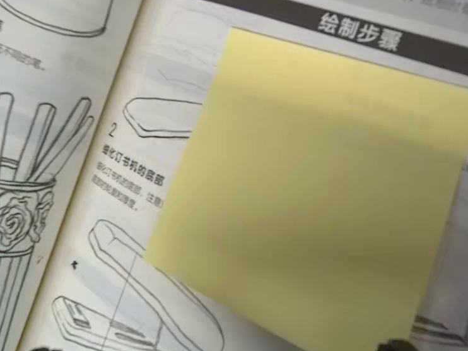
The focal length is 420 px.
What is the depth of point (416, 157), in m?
0.12
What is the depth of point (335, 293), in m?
0.12
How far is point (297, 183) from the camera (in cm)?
13.2
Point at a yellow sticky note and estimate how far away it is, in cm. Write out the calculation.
Pixel: (309, 201)
Edge pixels: (264, 327), (364, 62)
Size in pixels = √((364 − 264)² + (327 − 62)²) = 283 px
Physical size ≈ 8.1 cm
Distance = focal length × physical size ÷ size in pixels = 420 × 8.1 ÷ 283 = 12.0 cm
